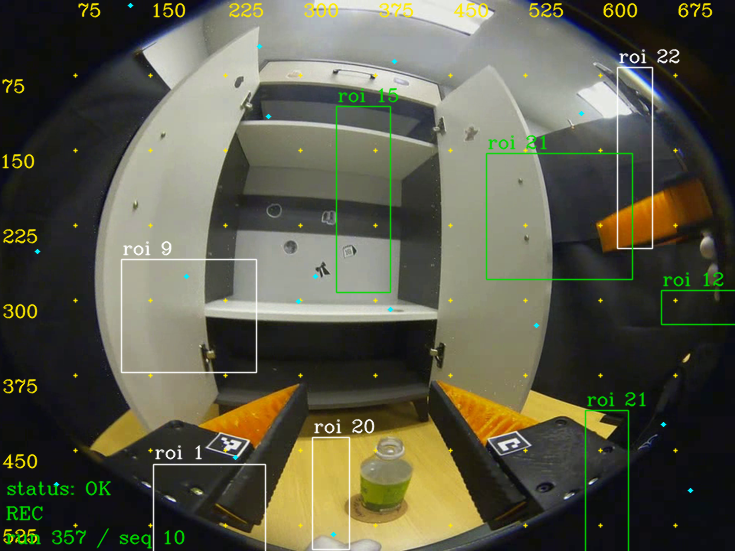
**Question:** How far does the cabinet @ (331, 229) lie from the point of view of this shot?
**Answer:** 66.4 cm

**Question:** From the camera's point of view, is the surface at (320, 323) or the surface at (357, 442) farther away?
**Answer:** The surface at (320, 323)

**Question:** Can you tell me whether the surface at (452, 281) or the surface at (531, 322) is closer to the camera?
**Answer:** The surface at (531, 322)

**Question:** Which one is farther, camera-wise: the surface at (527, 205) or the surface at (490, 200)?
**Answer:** The surface at (490, 200)

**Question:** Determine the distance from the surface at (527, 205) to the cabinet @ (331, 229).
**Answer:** 50.8 cm

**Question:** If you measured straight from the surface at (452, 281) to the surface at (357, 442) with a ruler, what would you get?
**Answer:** 43.7 cm

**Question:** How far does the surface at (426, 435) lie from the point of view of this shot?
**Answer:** 44.0 cm

